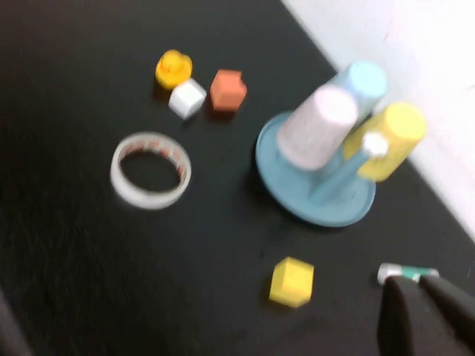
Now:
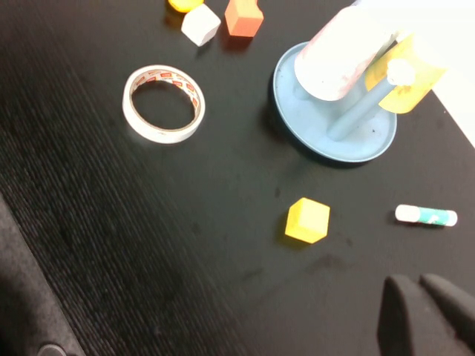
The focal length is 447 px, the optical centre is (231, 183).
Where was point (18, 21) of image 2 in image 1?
[13, 94]
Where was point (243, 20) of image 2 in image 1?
[227, 94]
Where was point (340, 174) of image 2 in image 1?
[322, 237]
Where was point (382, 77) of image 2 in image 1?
[359, 147]
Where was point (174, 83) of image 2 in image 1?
[161, 151]
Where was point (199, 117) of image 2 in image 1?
[184, 183]
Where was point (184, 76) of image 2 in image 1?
[171, 144]
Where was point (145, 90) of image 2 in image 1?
[133, 158]
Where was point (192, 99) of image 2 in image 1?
[178, 165]
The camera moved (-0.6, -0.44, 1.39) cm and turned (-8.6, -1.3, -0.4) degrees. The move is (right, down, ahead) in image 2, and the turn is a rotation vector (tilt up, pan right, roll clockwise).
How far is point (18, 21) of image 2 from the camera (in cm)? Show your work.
In image 1: (13, 94)
Lens distortion: small
Corrected for the turn = (13, 94) rotated by (8.6, 1.3, 0.4) degrees = (17, 21)
Shift in x = 17 - 18 = -1 px, too small to triangulate
Depth by eye ~ 48.7 cm
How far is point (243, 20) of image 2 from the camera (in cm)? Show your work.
In image 1: (227, 94)
Lens distortion: small
Corrected for the turn = (227, 94) rotated by (8.6, 1.3, 0.4) degrees = (238, 22)
Shift in x = 238 - 243 = -5 px, too small to triangulate
Depth by eye ~ 56.2 cm
